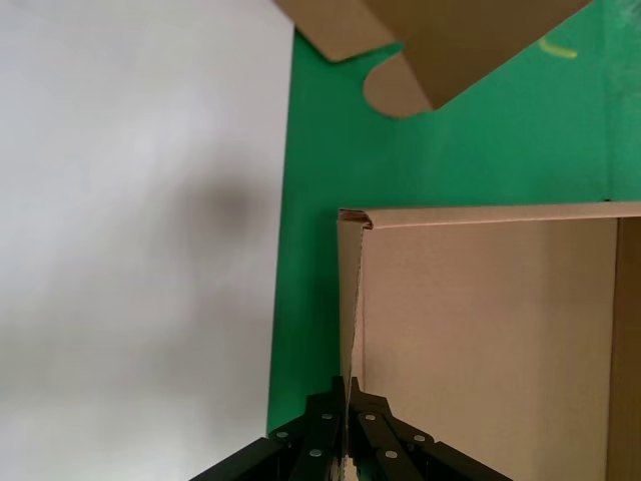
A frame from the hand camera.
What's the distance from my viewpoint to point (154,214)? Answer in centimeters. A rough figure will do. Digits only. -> 21
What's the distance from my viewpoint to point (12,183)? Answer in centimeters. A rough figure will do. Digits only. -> 18
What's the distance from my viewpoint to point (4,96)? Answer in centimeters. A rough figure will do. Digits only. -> 18
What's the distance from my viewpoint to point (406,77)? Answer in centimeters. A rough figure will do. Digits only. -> 27
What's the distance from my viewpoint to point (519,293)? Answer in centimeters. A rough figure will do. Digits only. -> 25
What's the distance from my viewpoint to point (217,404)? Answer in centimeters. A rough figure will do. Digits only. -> 21
